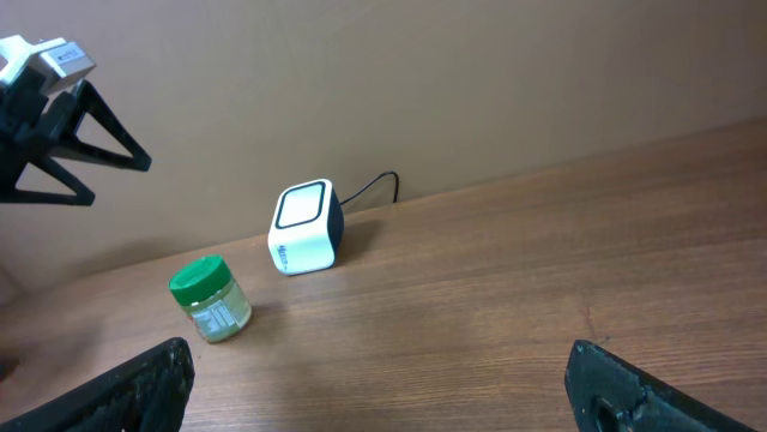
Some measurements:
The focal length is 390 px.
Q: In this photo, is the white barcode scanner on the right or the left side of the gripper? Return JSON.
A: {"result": "left"}
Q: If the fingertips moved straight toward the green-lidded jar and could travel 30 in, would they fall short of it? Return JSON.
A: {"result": false}
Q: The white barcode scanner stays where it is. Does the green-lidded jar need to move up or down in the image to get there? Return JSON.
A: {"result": "up"}
